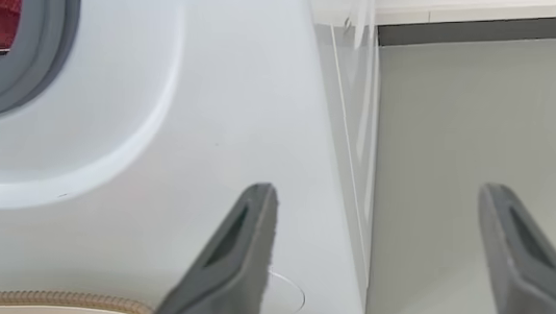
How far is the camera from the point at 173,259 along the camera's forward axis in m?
0.509

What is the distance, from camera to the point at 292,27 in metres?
0.306

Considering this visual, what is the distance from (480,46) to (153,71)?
735 mm

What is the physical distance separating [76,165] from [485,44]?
29.80 inches

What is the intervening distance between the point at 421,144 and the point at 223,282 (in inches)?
28.47

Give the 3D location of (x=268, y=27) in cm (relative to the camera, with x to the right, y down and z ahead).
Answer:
(-0.5, -7.6, 30.9)

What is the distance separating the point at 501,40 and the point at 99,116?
77.0 cm

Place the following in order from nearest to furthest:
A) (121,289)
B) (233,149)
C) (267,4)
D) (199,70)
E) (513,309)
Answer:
(513,309) < (267,4) < (199,70) < (233,149) < (121,289)

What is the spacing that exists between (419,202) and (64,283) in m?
0.436

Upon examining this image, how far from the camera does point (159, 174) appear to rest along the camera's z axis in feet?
1.381

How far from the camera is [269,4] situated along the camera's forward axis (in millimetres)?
299

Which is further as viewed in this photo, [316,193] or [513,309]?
[316,193]

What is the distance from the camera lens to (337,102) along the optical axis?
379 millimetres

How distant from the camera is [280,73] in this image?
332mm

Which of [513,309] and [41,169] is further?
[41,169]

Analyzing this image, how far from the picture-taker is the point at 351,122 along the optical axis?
1.527 feet

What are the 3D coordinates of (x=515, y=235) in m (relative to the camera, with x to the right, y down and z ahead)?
(0.045, 0.015, 0.090)

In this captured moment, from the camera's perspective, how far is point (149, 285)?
553 millimetres

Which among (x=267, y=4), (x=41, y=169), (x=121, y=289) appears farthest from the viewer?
(x=121, y=289)

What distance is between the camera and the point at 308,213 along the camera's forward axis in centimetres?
42.8

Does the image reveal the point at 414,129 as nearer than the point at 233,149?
No

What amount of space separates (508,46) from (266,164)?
2.310 feet

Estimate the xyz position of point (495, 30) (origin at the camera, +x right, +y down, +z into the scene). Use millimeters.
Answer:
(403, -238, 908)
